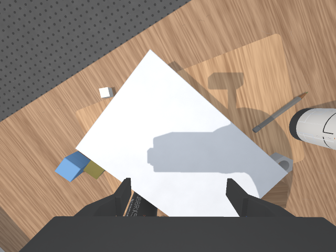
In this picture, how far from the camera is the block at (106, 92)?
I'd estimate 9in.

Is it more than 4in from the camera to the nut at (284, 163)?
yes

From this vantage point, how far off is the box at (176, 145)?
Roughly 7in.

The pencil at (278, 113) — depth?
It's 10in away.

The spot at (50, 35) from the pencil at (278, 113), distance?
My estimate is 56in.

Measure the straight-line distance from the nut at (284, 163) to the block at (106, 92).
Somewhere around 16in.

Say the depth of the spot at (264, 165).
Estimated at 7in.

